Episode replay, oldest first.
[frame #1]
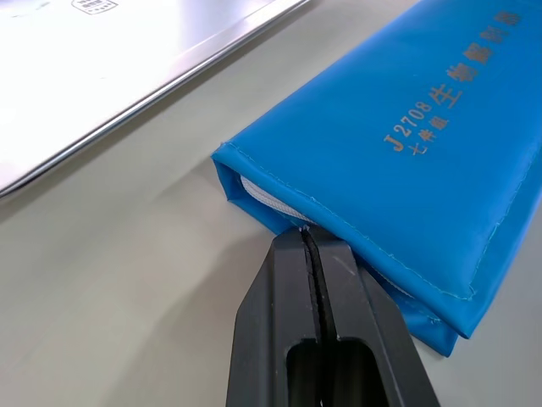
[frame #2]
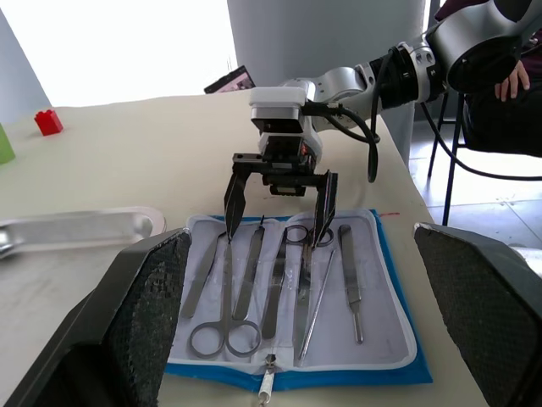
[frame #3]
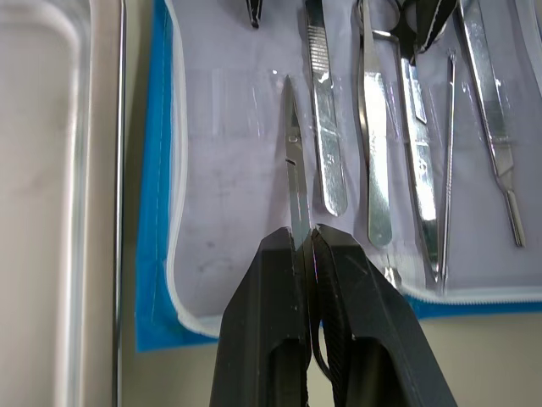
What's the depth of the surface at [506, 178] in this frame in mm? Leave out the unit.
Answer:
144
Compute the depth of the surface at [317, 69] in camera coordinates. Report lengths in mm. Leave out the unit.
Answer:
146
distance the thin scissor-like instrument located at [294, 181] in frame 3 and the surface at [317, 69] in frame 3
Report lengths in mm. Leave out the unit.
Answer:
54
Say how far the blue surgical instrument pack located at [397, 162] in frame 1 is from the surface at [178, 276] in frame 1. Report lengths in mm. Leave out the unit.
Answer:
75
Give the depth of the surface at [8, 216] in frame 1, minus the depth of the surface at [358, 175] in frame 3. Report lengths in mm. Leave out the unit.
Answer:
-28
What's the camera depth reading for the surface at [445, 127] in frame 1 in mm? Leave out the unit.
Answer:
109
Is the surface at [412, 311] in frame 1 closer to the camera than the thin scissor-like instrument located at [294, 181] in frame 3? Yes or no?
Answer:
Yes
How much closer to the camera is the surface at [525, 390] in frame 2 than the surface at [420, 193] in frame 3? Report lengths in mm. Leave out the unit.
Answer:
75
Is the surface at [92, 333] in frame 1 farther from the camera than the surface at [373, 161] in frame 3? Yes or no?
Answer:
No
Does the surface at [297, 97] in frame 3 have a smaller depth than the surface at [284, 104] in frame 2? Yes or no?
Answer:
Yes
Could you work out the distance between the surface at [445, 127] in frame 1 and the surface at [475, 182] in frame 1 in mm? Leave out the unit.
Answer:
22
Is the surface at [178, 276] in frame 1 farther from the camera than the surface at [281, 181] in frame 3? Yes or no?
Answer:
No
